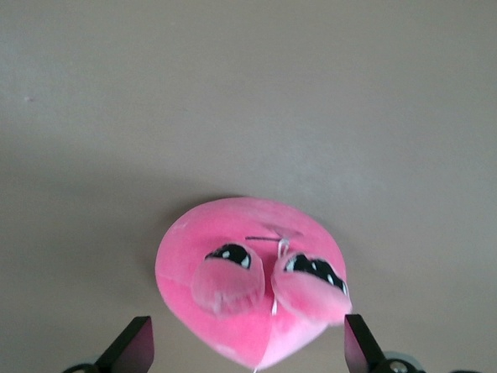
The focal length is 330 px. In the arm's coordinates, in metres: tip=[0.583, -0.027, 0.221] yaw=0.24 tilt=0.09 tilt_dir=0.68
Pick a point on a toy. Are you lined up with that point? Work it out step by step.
Toy: pixel (250, 272)
Where the gripper would land: (247, 296)
Offset right in the image ≈ 0.003 m
Offset up in the image ≈ 0.012 m
Image right, in the arm's axes = (cos(yaw), sin(yaw)) = (cos(0.24), sin(0.24)) = (0.971, 0.238)
Image up, in the arm's axes = (-sin(yaw), cos(yaw)) = (-0.238, 0.971)
Move = offset right * image right + offset up * image up = 0.003 * (0.971, 0.238) + 0.012 * (-0.238, 0.971) = (0.000, 0.012) m
New position = tip + move = (0.583, -0.027) + (0.000, 0.012) = (0.583, -0.015) m
Length of the move = sqrt(0.000^2 + 0.012^2) = 0.012 m
Lined up (within 0.02 m)? 0.012 < 0.02, so yes
